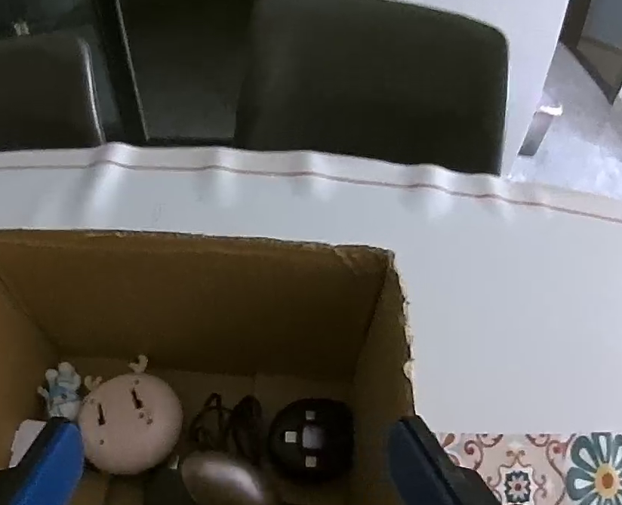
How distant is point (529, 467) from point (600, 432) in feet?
0.278

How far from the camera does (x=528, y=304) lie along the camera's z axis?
0.402 meters

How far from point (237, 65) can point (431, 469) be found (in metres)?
2.225

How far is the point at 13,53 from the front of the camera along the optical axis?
1.600 feet

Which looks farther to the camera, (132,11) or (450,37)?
(132,11)

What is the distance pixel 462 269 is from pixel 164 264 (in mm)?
291

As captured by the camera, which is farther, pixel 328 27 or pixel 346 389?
pixel 328 27

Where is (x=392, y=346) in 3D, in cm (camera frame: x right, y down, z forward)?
(3.8, 4.2, 20.8)

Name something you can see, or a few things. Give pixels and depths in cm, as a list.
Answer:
- black ball (312,438): 27.2 cm
- silver case (232,493): 20.9 cm

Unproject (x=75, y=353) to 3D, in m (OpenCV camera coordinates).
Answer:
(-0.178, 0.076, 0.317)

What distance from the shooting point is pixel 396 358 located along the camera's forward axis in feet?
0.646

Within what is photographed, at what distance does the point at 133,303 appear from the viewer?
0.846 ft

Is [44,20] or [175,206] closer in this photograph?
[175,206]

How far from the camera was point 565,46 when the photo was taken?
287.2 centimetres

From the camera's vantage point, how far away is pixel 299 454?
0.267 metres

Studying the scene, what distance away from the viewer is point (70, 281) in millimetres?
242

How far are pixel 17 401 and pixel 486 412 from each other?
0.347 meters

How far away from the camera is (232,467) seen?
0.702 ft
